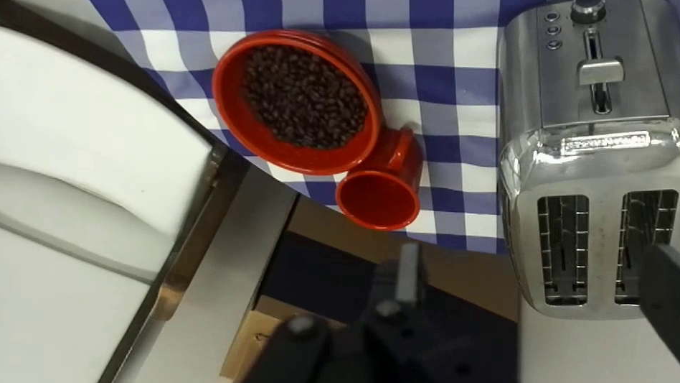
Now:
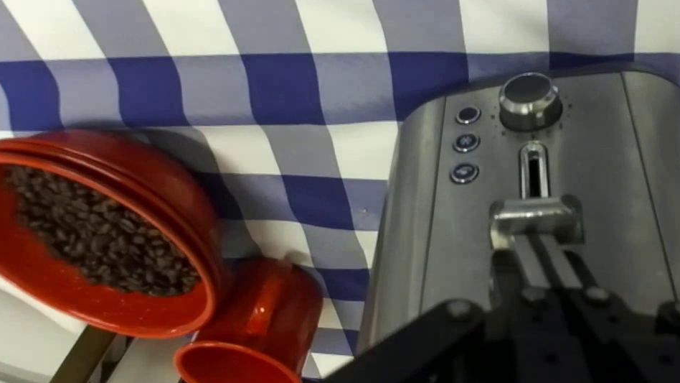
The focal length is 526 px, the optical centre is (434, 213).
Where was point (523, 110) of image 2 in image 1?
[585, 11]
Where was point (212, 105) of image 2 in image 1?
[384, 14]
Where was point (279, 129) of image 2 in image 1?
[421, 32]
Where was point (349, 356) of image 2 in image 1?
[431, 210]
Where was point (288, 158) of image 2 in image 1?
[421, 53]
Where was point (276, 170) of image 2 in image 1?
[411, 61]
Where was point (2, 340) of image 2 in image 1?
[102, 239]
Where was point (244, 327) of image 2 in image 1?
[386, 165]
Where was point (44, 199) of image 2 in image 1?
[263, 77]
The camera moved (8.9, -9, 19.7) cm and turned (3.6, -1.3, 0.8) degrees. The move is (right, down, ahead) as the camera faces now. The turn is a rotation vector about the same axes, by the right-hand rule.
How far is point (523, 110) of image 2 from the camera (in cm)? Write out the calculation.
Match in image 1: (585, 11)
Lens distortion: small
Without the rotation = (585, 11) rotated by (-3.6, 1.3, -0.8) degrees = (592, 45)
Shift in x = 592 - 523 = 69 px
Pixels from centre = 592 - 434 = 158 px
Depth = (focal length * move right - pixels from centre * move ahead) / shift = (526 * 8.9 - 158 * 19.7) / 69 = (4681.4 - 3112.6) / 69 = 1568.8 / 69 = 22.7 cm
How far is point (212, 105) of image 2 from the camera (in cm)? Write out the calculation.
Match in image 1: (384, 14)
Lens distortion: small
Without the rotation = (384, 14) rotated by (-3.6, 1.3, -0.8) degrees = (394, 52)
Shift in x = 394 - 212 = 182 px
Pixels from centre = 394 - 434 = -40 px
Depth = (focal length * move right - pixels from centre * move ahead) / shift = (526 * 8.9 - (-40) * 19.7) / 182 = (4681.4 - (-788)) / 182 = 5469.4 / 182 = 30.1 cm
